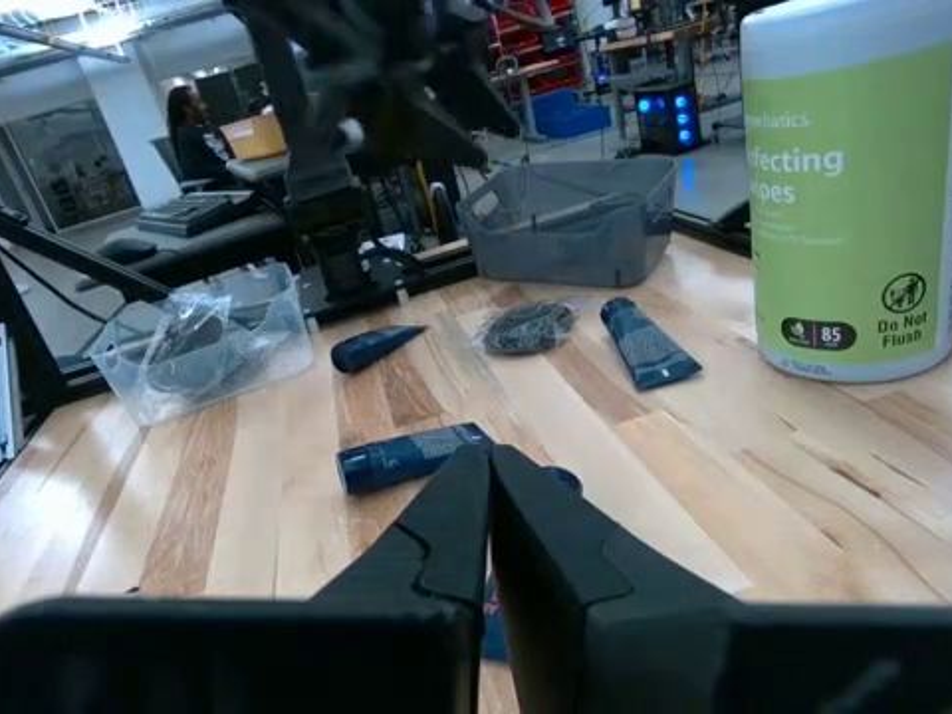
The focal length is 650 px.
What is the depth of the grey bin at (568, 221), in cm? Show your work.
Actual size ≈ 21.0 cm
Edges: (463, 222), (671, 222)
Size in the image = 671 - 463 = 208 px
Distance = focal length × actual size / size in the image = 650 × 21.0 / 208 = 65.6 cm
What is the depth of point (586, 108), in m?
5.304
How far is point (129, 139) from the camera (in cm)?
470.3
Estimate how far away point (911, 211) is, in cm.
34.0
